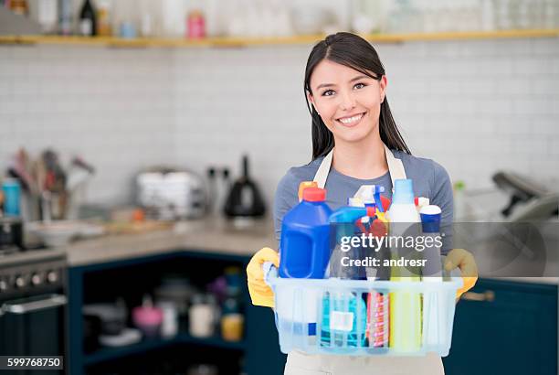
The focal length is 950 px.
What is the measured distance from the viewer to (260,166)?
575 centimetres

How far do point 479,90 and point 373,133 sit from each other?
2.93 m

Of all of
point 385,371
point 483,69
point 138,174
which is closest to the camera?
point 385,371

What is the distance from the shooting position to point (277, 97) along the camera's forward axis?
567 centimetres

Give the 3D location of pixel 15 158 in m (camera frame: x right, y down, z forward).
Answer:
(-1.43, -0.16, 5.10)

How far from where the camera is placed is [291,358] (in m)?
2.32

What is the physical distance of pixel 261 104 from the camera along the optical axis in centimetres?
572

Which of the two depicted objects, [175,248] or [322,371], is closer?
[322,371]

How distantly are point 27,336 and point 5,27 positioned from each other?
4.80ft

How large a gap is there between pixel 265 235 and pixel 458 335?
1206 mm

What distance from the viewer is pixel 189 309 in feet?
17.2

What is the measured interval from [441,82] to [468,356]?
1.58 metres

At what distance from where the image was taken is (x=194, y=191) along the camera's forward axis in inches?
223

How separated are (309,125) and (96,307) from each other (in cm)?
162

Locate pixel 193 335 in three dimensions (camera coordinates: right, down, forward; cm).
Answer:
(-47, 80, 511)

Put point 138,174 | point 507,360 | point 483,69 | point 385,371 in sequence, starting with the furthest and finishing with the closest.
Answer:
point 138,174
point 483,69
point 507,360
point 385,371

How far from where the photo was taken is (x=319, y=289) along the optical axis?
1.99 meters

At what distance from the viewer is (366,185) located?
2.19 metres

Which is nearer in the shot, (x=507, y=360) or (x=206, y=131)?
(x=507, y=360)

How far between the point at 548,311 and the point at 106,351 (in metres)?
2.19

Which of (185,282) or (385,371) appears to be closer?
(385,371)

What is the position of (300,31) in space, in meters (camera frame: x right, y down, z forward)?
(0.12, -0.87, 5.29)

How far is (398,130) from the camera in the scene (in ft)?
7.52
